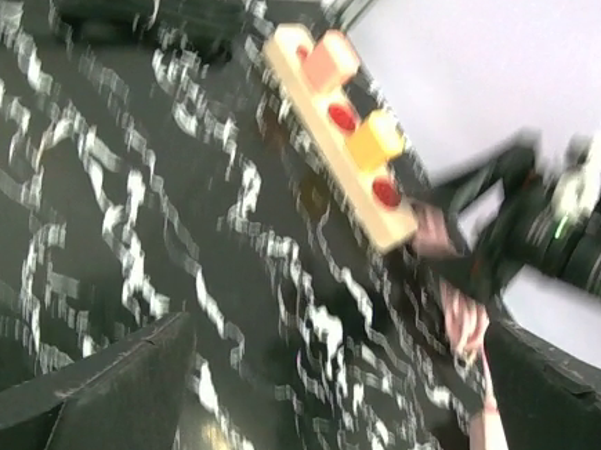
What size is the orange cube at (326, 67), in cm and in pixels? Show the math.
Actual span: about 5.6 cm
Edges: (309, 85), (350, 44)
Span in the image = sqrt((350 - 309)^2 + (85 - 44)^2) = 58 px
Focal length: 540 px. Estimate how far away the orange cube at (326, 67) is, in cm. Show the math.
Distance = focal length * actual span / span in the image = 540 * 5.6 / 58 = 52.1 cm
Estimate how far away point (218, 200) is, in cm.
45.3
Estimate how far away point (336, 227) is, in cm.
52.8
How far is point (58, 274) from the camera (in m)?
0.351
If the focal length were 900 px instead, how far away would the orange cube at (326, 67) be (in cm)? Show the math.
Distance = focal length * actual span / span in the image = 900 * 5.6 / 58 = 86.9 cm
